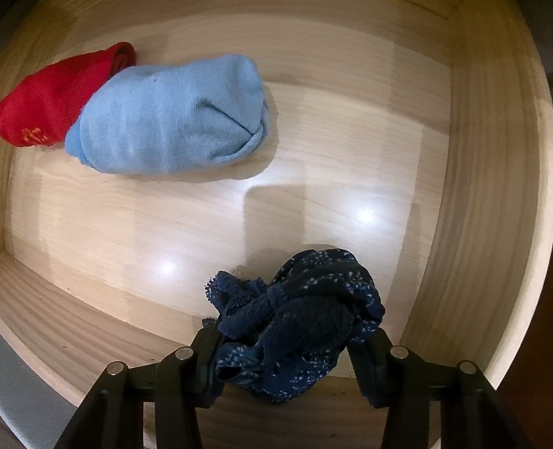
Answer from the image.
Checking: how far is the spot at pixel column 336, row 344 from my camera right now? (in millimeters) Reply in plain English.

The distance from the camera to the spot at pixel column 336, row 344 is 71 millimeters.

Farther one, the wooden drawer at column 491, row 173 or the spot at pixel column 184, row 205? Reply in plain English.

Comparing how far the wooden drawer at column 491, row 173 and the spot at pixel column 184, row 205 are from the camera, the farther is the spot at pixel column 184, row 205.

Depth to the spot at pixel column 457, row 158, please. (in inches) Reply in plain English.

The spot at pixel column 457, row 158 lies at roughly 3.7 inches from the camera.

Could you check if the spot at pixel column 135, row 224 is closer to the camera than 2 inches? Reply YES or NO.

NO

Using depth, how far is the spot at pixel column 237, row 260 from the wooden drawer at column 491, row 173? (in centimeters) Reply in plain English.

The spot at pixel column 237, row 260 and the wooden drawer at column 491, row 173 sit about 12.0 centimeters from each other.

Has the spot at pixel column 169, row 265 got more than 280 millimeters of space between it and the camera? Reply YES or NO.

NO

